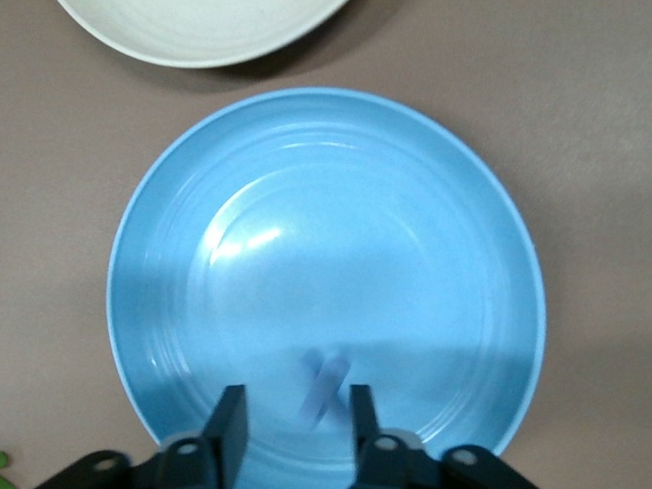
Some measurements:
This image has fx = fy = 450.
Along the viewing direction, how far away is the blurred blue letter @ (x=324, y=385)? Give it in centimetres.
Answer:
Around 21.8 cm.
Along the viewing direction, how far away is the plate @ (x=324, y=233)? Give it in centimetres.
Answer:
Around 21.8 cm.
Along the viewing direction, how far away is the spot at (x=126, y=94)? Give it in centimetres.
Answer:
Around 24.4 cm.
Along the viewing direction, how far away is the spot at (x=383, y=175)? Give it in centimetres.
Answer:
Around 20.5 cm.
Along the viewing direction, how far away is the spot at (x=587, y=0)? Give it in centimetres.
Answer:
Around 19.3 cm.
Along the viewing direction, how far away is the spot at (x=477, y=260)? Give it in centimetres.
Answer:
Around 19.5 cm.
